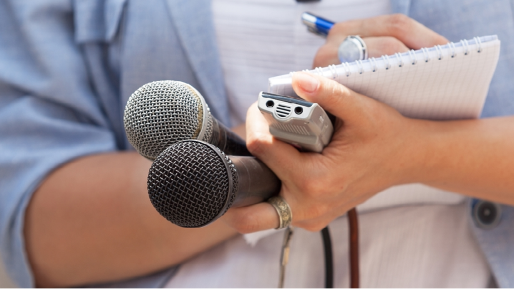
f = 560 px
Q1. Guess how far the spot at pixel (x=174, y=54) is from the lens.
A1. 49.6 cm.

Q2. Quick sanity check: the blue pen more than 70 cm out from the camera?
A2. No.

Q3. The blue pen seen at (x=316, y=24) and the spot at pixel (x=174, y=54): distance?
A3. 13.8 cm.

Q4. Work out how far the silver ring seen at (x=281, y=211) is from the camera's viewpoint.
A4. 35.3 cm.

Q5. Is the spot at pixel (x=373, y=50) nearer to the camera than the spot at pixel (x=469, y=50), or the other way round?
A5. The spot at pixel (x=469, y=50).

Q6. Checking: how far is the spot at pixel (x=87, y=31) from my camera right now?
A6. 49.2 cm.

